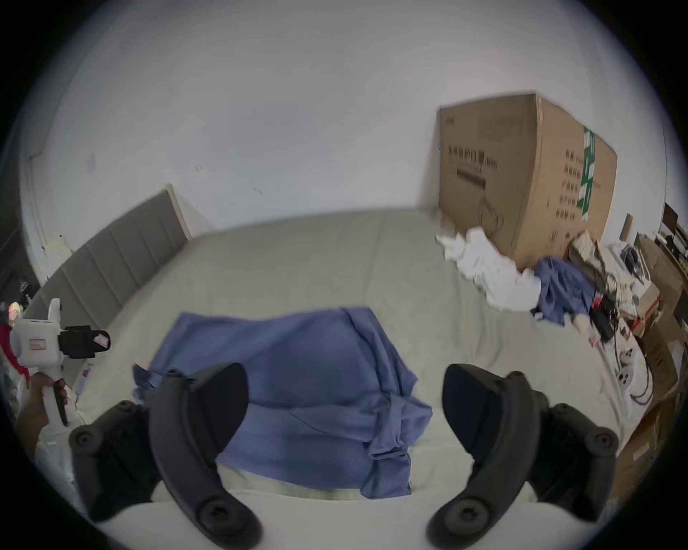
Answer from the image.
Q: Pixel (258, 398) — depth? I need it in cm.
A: 28.7 centimeters.
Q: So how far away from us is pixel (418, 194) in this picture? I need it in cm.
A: 93.6 centimeters.
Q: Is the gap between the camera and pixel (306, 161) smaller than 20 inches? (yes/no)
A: No.
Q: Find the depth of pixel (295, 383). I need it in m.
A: 0.304 meters.
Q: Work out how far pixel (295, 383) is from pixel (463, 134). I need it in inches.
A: 35.8 inches.
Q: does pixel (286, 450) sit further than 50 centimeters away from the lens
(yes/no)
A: No.
